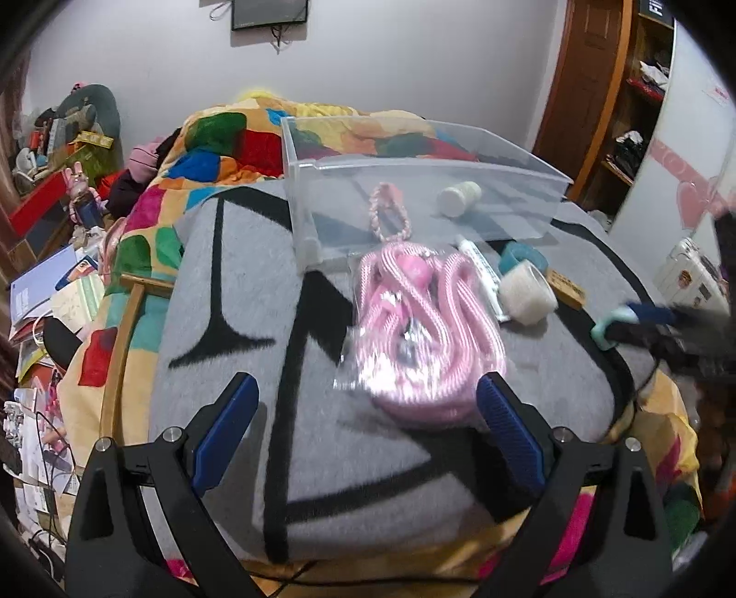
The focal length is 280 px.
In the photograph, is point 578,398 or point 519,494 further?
point 578,398

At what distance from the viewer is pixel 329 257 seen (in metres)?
0.195

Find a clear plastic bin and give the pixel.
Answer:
[414, 170]

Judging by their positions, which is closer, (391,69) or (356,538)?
(356,538)

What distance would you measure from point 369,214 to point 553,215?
0.198 meters

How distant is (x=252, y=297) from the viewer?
0.167 meters

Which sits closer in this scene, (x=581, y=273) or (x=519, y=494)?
(x=519, y=494)

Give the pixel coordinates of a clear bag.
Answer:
[414,331]

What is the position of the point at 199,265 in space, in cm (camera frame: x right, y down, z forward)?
(-12.6, -2.4, 18.4)

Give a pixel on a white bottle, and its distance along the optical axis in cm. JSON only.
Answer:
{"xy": [458, 197], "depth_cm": 18.8}

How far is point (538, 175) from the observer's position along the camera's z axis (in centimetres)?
18.7

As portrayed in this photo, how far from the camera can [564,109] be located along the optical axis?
1.426 m

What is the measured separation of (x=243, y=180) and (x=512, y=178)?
1.847ft

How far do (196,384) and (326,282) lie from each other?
0.102m

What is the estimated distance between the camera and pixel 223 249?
19.8cm

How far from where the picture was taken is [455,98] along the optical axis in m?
1.550

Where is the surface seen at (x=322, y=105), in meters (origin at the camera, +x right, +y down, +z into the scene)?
(-0.144, -0.610, 0.739)

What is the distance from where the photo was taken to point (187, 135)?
0.495 m

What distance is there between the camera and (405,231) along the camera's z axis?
0.651ft

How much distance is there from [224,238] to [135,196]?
77.5 cm
